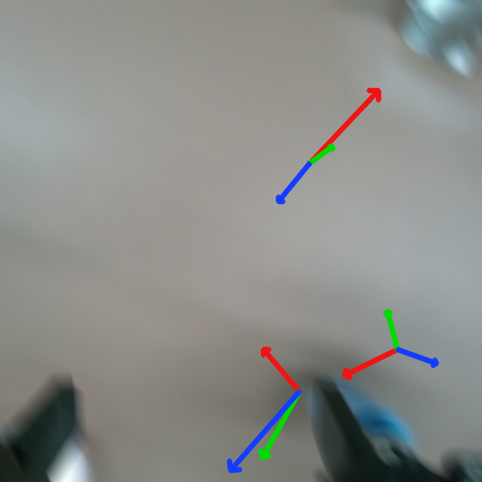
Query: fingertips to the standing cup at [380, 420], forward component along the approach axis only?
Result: 226 millimeters.
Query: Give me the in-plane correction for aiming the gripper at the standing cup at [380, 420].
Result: Right 167 millimeters, down 123 millimeters.
